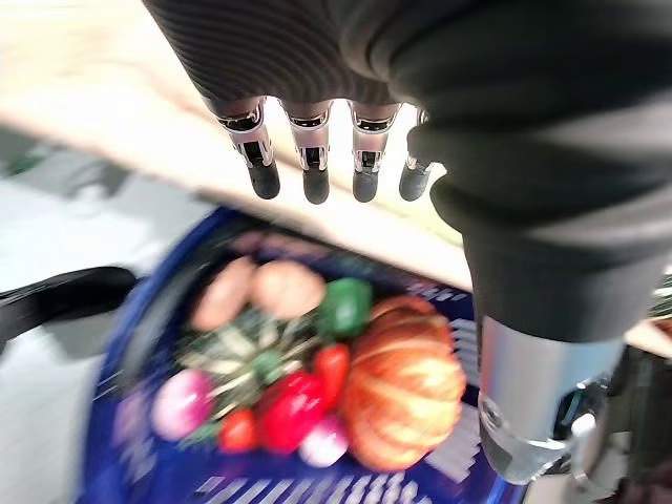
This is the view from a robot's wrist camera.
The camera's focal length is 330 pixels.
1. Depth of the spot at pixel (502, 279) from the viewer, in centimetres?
5.8 centimetres.
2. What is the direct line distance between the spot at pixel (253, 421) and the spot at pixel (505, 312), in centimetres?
41.5 centimetres.
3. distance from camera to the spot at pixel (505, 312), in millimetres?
60 millimetres.
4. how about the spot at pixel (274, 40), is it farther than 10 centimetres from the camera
No.
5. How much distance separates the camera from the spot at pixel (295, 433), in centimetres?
39.7 centimetres.
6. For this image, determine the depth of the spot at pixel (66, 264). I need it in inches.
20.4 inches.
